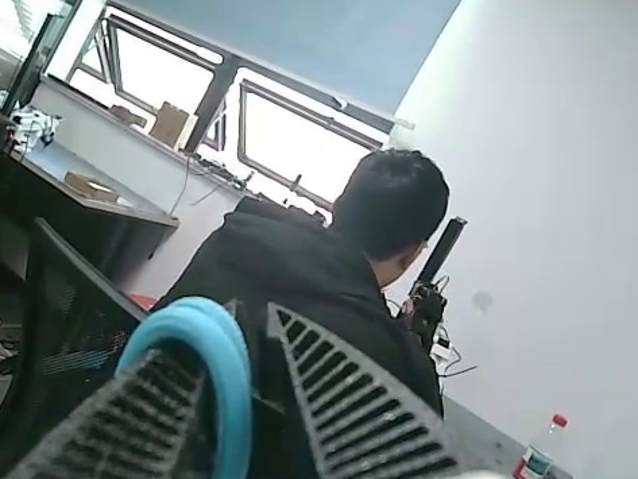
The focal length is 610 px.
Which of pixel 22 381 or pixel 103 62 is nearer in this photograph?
pixel 22 381

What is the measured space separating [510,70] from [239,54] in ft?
3.54

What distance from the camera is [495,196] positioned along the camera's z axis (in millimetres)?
2049

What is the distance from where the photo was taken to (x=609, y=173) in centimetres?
194.3

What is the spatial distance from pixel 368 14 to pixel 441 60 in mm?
359

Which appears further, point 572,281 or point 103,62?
point 103,62

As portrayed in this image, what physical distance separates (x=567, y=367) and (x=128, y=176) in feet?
6.20

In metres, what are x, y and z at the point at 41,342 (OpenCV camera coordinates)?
(-0.397, 0.146, 0.871)

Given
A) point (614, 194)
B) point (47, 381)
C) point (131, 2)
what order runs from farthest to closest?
point (131, 2) > point (614, 194) > point (47, 381)

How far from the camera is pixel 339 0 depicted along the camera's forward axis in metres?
2.36

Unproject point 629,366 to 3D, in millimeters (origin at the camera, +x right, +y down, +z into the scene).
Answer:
(908, 370, 1861)

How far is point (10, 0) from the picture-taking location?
8.889ft

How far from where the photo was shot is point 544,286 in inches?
77.36

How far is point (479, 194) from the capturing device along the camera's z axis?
6.781ft

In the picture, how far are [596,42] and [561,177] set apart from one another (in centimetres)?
45.6

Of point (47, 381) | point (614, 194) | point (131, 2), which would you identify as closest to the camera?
point (47, 381)

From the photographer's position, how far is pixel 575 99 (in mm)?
2002

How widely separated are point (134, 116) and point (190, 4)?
0.56 m

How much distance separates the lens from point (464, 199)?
6.834ft

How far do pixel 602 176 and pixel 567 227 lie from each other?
0.19 m

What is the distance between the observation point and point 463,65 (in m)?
2.14

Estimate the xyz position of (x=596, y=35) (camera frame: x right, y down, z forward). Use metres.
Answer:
(0.900, -0.662, 2.001)
